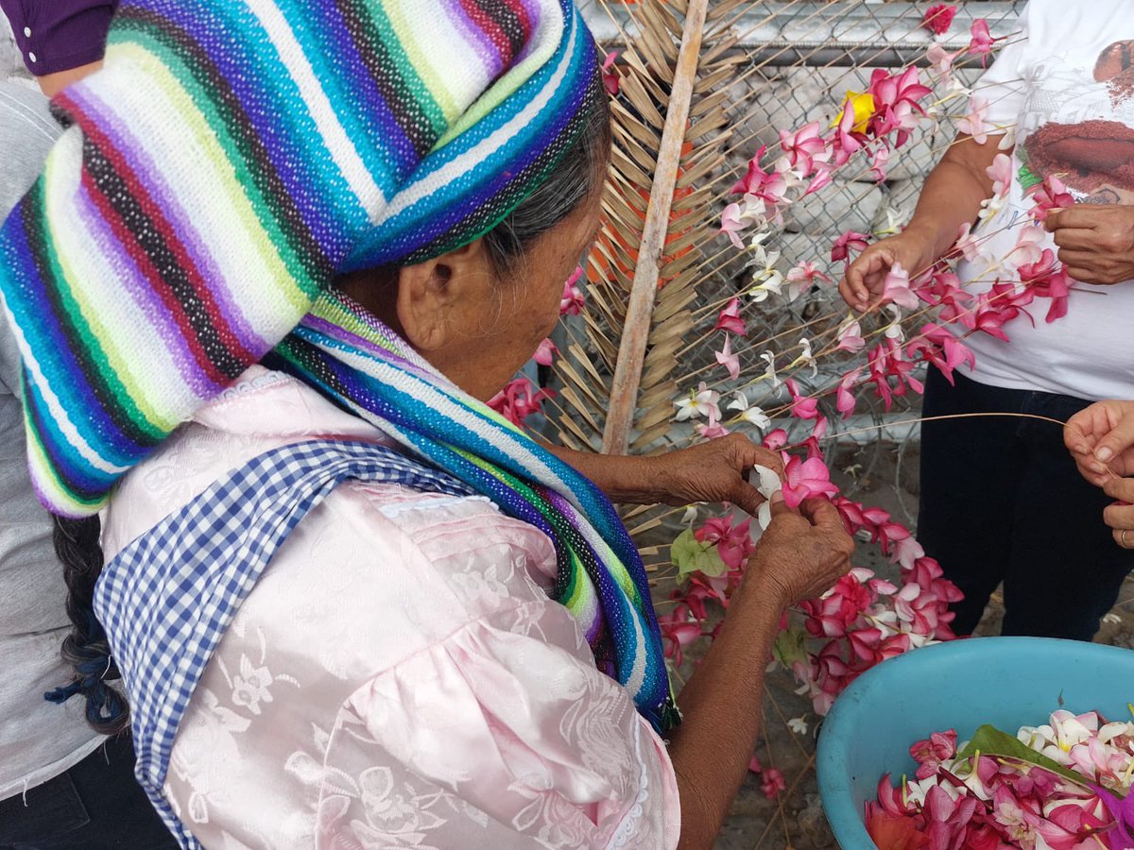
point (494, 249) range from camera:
95.5 cm
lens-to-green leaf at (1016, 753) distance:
125.8 cm
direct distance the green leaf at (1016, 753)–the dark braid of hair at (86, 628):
91.0 cm
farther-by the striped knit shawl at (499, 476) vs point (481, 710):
15.3 cm
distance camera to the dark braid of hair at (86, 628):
105.9 cm
